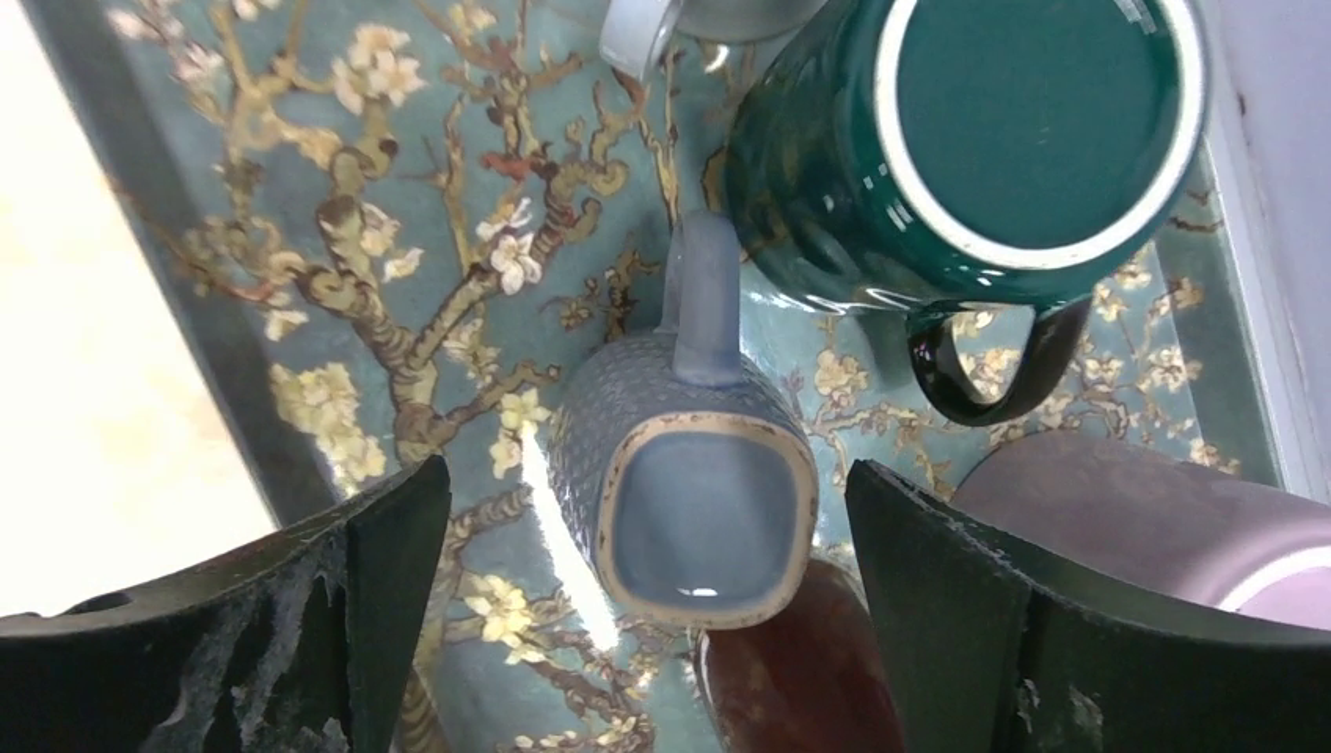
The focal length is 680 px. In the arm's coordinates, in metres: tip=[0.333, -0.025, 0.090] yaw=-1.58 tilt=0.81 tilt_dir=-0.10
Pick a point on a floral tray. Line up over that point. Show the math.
Floral tray: at (404, 184)
Where the gripper would land: (647, 474)
Offset right in the picture: about -0.068 m
Offset up in the picture: about 0.075 m
Picture right, in the arm's axes = (cos(yaw), sin(yaw)) = (cos(-1.58), sin(-1.58)) = (-0.009, -1.000)
Picture up, in the arm's axes = (-sin(yaw), cos(yaw)) = (1.000, -0.009)
Move = offset right * picture right + offset up * picture up = -0.068 * (-0.009, -1.000) + 0.075 * (1.000, -0.009) = (0.076, 0.067) m
Goal = tip + move = (0.333, -0.025) + (0.076, 0.067) = (0.409, 0.042) m
Distance to move = sqrt(0.076^2 + 0.067^2) = 0.101 m
Lined up before moving (within 0.02 m)? 0.101 >= 0.02, so no
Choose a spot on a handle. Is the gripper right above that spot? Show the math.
Handle: at (1060, 322)
Where the gripper would land: (647, 474)
Offset right in the picture: about 0.088 m
Offset up in the picture: about 0.033 m
Picture right, in the arm's axes = (cos(yaw), sin(yaw)) = (cos(-1.58), sin(-1.58)) = (-0.009, -1.000)
Picture up, in the arm's axes = (-sin(yaw), cos(yaw)) = (1.000, -0.009)
Move = offset right * picture right + offset up * picture up = 0.088 * (-0.009, -1.000) + 0.033 * (1.000, -0.009) = (0.032, -0.088) m
Goal = tip + move = (0.333, -0.025) + (0.032, -0.088) = (0.365, -0.113) m
Distance to move = sqrt(0.032^2 + (-0.088)^2) = 0.094 m
Lined up (within 0.02 m)? 0.094 >= 0.02, so no
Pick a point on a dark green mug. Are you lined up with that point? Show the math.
Dark green mug: at (967, 132)
Where the gripper would land: (647, 474)
Offset right in the picture: about 0.060 m
Offset up in the picture: about 0.070 m
Picture right, in the arm's axes = (cos(yaw), sin(yaw)) = (cos(-1.58), sin(-1.58)) = (-0.009, -1.000)
Picture up, in the arm's axes = (-sin(yaw), cos(yaw)) = (1.000, -0.009)
Move = offset right * picture right + offset up * picture up = 0.060 * (-0.009, -1.000) + 0.070 * (1.000, -0.009) = (0.069, -0.061) m
Goal = tip + move = (0.333, -0.025) + (0.069, -0.061) = (0.402, -0.086) m
Distance to move = sqrt(0.069^2 + (-0.061)^2) = 0.092 m
Lined up (within 0.02 m)? 0.092 >= 0.02, so no
